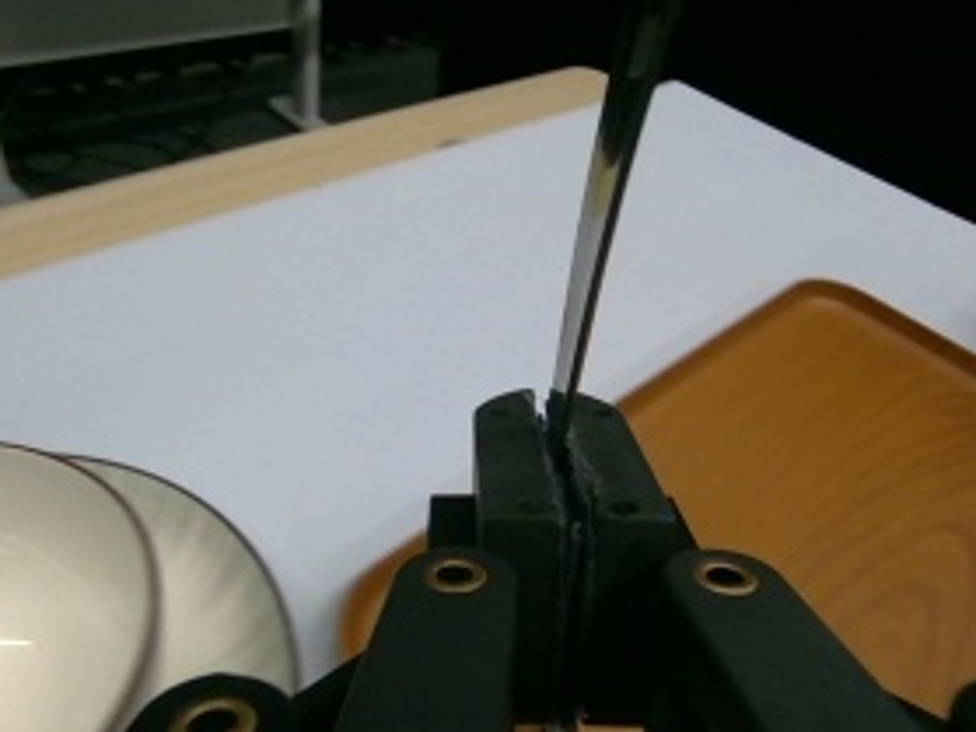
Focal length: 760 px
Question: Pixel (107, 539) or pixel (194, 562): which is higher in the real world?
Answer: It's pixel (107, 539).

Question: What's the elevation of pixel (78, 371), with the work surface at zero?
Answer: It's 0.0 inches up.

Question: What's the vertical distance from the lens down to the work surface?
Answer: The camera is at 9.6 inches.

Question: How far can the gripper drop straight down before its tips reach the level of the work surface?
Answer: I'd estimate 6.4 inches.

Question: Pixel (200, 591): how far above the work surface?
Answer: It's 0.8 inches up.

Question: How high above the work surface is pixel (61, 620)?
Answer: Its height is 1.5 inches.

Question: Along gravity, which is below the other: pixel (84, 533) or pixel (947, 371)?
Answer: Pixel (947, 371) is lower.

